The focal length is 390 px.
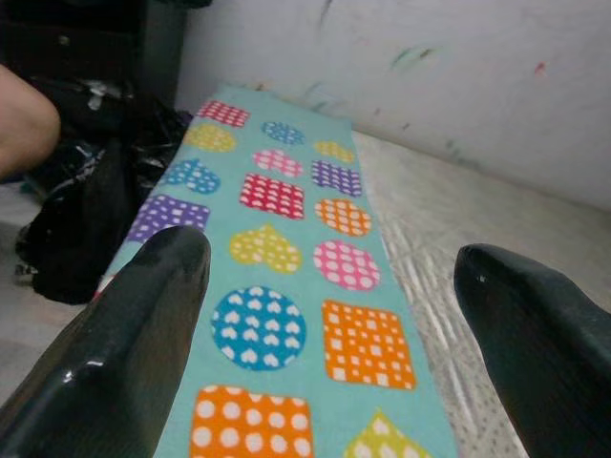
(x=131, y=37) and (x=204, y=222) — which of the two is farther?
(x=131, y=37)

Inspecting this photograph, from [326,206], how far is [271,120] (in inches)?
15.61

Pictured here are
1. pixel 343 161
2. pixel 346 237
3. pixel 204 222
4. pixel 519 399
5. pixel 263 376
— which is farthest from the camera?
pixel 343 161

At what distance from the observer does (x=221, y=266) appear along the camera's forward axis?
582mm

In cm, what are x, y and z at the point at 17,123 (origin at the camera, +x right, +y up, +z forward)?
(-45.8, 16.7, 60.5)

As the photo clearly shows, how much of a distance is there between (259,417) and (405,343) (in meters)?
0.258

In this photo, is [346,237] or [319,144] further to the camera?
[319,144]

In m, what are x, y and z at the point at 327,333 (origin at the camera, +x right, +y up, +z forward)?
(0.025, -0.146, 0.547)

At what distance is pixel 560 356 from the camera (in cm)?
6.3

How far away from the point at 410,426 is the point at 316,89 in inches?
41.88

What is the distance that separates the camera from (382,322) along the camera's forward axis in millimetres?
601

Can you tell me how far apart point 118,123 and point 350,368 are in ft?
2.689

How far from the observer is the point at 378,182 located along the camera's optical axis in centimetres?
102.8

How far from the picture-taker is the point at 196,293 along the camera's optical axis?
0.291ft

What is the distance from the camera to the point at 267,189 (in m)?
0.800

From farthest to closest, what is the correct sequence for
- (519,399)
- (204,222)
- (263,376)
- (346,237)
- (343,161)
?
(343,161), (346,237), (204,222), (263,376), (519,399)

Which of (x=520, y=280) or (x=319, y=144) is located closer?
(x=520, y=280)

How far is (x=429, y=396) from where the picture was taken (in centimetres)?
51.6

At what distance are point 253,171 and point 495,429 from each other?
0.629 meters

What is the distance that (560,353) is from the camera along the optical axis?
0.063m

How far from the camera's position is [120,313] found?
62 millimetres

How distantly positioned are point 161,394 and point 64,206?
90.5 centimetres

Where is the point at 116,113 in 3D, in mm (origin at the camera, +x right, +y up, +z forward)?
(-471, 285, 940)
